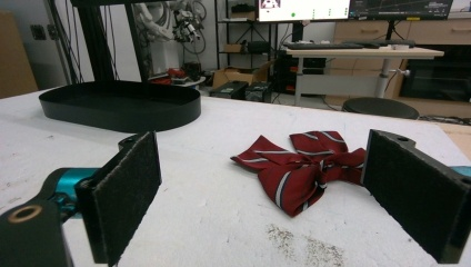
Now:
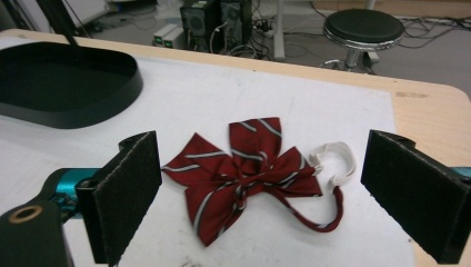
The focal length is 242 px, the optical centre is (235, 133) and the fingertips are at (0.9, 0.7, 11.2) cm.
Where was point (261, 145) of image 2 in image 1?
[327, 146]
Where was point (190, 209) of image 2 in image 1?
[267, 188]
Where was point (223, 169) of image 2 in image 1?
[295, 159]
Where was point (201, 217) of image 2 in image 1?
[282, 191]
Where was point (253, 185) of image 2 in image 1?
[332, 166]
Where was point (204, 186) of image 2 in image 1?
[280, 169]
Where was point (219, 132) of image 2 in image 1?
[281, 140]
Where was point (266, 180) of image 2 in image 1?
[343, 163]
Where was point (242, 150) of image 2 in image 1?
[308, 150]
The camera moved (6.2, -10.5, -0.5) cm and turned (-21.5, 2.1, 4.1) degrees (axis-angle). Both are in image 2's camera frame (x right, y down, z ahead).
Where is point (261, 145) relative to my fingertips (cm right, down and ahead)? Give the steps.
In image 1: (327, 146)
Lens distortion: small
Without the rotation = (327, 146) rotated by (21.5, -2.1, -4.1) degrees = (319, 46)
Shift in y = 46 - 145 = -99 px
Pixels from centre = 46 - 133 = -87 px
Depth = (focal length * move down - pixels from centre * move ahead) / shift = (242 * (-10.5) - (-87) * (-0.5)) / (-99) = (-2541 - 43.5) / (-99) = -2584.5 / (-99) = 26.1 cm
Right of the camera = (x - centre x) * depth / focal length = (261 - 235) * 26.1 / 242 = 2.8 cm
Down from the camera = (y - centre y) * depth / focal length = (145 - 133) * 26.1 / 242 = 1.3 cm
Offset = (right, down, depth) - fingertips = (2.8, 1.3, 26.1) - (0.9, 0.7, 11.2) = (1.9, 0.6, 14.9) cm
Would closing now pinch that exact spot? no
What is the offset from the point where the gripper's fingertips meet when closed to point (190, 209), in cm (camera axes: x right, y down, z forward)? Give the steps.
In image 1: (267, 188)
Lens distortion: small
Without the rotation = (267, 188) rotated by (21.5, -2.1, -4.1) degrees = (258, 94)
Shift in y = 94 - 209 = -115 px
Pixels from centre = 94 - 133 = -39 px
Depth = (focal length * move down - pixels from centre * move ahead) / shift = (242 * (-10.5) - (-39) * (-0.5)) / (-115) = (-2541 - 19.5) / (-115) = -2560.5 / (-115) = 22.3 cm
Right of the camera = (x - centre x) * depth / focal length = (190 - 235) * 22.3 / 242 = -4.1 cm
Down from the camera = (y - centre y) * depth / focal length = (209 - 133) * 22.3 / 242 = 7.0 cm
Offset = (right, down, depth) - fingertips = (-4.1, 7.0, 22.3) - (0.9, 0.7, 11.2) = (-5.0, 6.3, 11.1) cm
Would closing now pinch that exact spot? no
